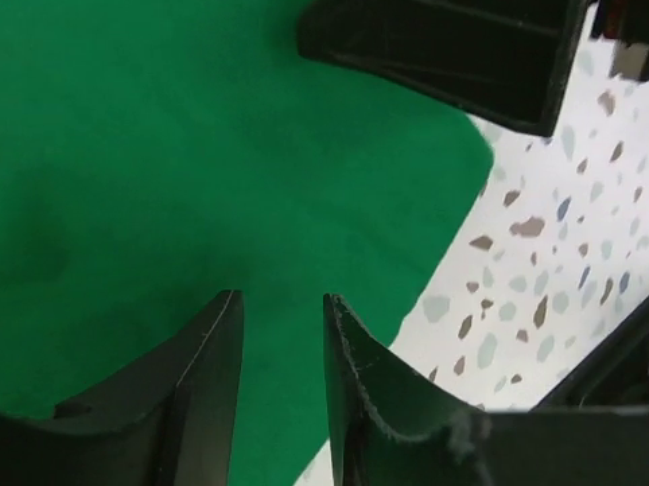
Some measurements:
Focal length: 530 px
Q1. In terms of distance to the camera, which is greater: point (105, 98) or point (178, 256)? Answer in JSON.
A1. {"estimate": "point (178, 256)"}

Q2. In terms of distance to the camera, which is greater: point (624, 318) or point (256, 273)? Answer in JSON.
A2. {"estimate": "point (624, 318)"}

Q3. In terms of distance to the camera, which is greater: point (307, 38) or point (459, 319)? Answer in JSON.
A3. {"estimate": "point (459, 319)"}

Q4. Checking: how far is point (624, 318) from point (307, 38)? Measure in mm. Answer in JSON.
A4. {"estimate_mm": 351}

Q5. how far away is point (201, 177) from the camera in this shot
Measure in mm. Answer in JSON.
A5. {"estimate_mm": 173}

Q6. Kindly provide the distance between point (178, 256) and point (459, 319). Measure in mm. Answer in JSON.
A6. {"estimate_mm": 173}

